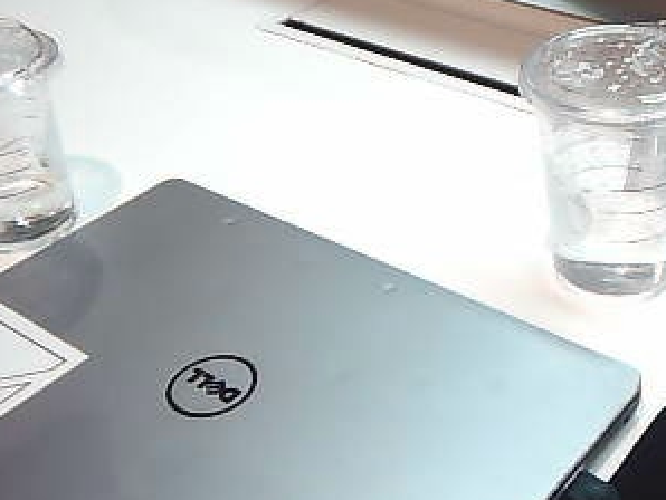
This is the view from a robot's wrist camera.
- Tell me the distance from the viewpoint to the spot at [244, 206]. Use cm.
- 60.2 cm
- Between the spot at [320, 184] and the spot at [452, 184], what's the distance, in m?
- 0.084 m
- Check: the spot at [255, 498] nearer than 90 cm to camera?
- Yes
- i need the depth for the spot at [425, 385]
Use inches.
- 18.0 in
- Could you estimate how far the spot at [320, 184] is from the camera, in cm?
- 65.2 cm
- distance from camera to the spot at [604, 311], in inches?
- 20.3 in
